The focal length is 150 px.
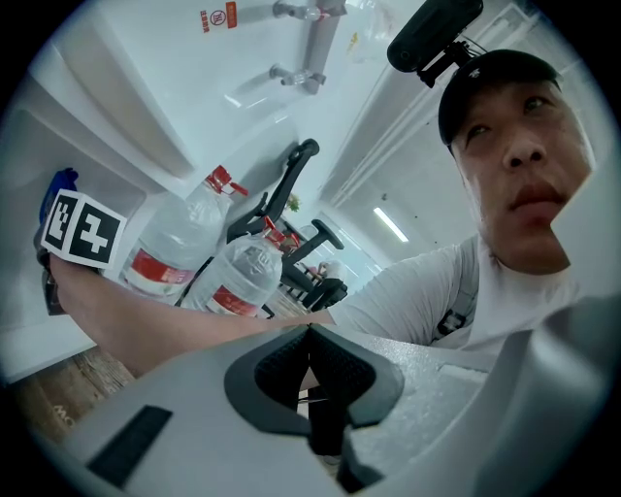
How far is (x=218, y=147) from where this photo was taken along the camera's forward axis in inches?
7.54

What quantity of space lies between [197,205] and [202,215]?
0.085ft

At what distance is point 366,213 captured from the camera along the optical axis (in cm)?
434.8

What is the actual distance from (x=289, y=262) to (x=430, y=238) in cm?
446.3

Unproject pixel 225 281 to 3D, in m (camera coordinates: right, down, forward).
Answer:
(-0.275, 0.106, 0.430)

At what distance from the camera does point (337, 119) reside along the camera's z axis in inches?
45.50

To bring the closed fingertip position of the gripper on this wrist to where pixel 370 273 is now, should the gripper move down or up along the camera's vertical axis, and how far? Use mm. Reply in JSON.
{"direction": "down", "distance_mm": 721}

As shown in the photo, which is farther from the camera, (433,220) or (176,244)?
(433,220)

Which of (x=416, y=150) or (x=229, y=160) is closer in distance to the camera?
(x=229, y=160)

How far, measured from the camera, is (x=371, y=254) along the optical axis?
4.51 m

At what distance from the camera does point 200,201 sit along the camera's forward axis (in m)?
0.29

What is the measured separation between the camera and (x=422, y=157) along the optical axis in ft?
7.38

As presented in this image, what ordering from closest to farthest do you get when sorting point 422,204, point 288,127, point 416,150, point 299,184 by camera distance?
point 288,127 → point 299,184 → point 416,150 → point 422,204

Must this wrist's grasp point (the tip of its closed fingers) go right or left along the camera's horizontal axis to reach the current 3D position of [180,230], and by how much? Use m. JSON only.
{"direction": "left", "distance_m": 0.298}

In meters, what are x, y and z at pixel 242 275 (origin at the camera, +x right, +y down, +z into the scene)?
(-0.222, 0.084, 0.445)

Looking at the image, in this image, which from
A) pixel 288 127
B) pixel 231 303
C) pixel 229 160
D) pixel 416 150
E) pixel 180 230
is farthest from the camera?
pixel 416 150

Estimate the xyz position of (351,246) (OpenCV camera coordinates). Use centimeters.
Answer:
(129.7, -9.6, 455.4)

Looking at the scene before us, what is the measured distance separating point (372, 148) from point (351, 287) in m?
3.73

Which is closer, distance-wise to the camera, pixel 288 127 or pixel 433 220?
pixel 288 127

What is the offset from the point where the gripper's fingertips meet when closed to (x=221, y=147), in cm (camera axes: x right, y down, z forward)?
(-15.8, -22.6, 8.6)

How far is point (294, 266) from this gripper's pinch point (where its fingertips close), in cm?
70.1

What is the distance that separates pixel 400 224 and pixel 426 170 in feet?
5.85

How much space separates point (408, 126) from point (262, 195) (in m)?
2.43

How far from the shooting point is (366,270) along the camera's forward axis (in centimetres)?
448.0

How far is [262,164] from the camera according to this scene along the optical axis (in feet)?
2.69

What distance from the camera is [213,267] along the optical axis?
1.473 ft

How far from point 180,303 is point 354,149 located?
358.4 cm
